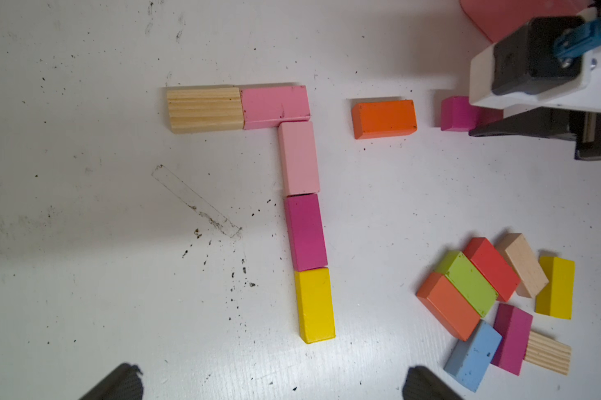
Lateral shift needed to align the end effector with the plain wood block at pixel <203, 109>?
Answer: left by 5.8 centimetres
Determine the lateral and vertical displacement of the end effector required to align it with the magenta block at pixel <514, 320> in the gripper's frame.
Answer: right by 24.3 centimetres, down by 11.9 centimetres
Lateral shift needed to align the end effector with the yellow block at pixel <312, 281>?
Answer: right by 3.3 centimetres
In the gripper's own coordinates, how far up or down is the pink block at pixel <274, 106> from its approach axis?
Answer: up by 6.6 centimetres
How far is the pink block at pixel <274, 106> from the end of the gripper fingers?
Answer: 20.5 centimetres
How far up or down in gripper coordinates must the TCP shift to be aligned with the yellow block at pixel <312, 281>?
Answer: down by 6.1 centimetres
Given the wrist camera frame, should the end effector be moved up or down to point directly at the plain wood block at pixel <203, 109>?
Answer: up
